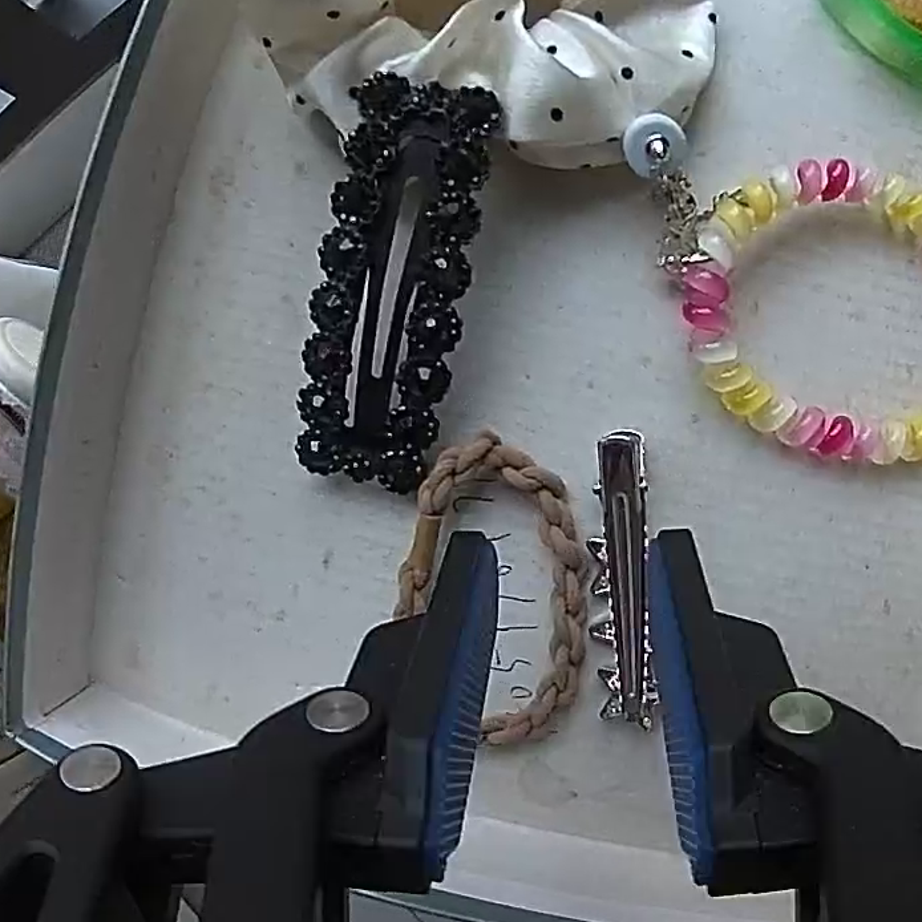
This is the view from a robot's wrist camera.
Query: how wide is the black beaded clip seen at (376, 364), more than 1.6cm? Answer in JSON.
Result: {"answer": true}
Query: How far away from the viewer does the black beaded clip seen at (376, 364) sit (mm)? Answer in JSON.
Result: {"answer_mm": 156}
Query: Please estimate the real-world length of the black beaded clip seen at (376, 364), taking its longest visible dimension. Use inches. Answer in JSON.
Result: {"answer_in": 3.1}
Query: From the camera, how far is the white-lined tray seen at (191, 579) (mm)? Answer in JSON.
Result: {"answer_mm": 169}
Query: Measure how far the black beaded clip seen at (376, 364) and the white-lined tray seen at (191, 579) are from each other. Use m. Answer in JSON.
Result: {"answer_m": 0.072}
